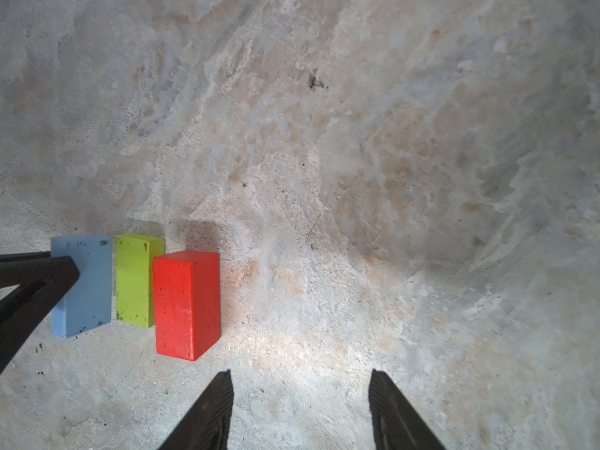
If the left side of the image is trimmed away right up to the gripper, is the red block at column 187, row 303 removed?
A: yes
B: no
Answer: A
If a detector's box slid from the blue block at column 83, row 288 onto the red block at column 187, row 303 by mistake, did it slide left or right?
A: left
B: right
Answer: B
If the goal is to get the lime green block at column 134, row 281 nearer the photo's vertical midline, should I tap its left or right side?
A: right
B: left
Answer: B
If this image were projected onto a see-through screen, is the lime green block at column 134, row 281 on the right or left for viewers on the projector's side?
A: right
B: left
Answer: B
